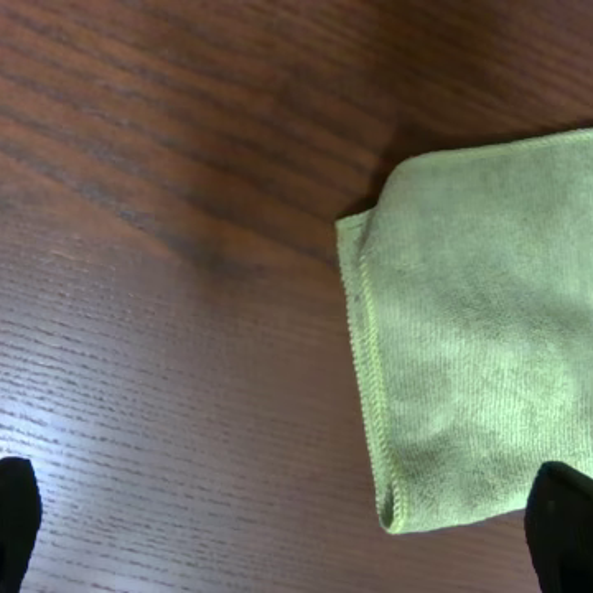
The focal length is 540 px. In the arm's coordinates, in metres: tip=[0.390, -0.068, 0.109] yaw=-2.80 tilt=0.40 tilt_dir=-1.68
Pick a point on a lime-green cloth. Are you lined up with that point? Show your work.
Lime-green cloth: pixel (572, 262)
Where the gripper would land: (219, 355)
Error right in the picture ~ 0.149 m
Error up in the picture ~ 0.037 m
Picture right, in the arm's axes = (cos(yaw), sin(yaw)) = (cos(-2.80), sin(-2.80)) = (-0.942, -0.335)
Picture up, in the arm's axes = (-sin(yaw), cos(yaw)) = (0.335, -0.942)
Move = error right * picture right + error up * picture up = 0.149 * (-0.942, -0.335) + 0.037 * (0.335, -0.942) = (-0.128, -0.085) m
New position = tip + move = (0.390, -0.068) + (-0.128, -0.085) = (0.262, -0.153) m
Length of the move = sqrt((-0.128)**2 + (-0.085)**2) = 0.154 m
Lined up (within 0.02 m)? 0.154 >= 0.02, so no
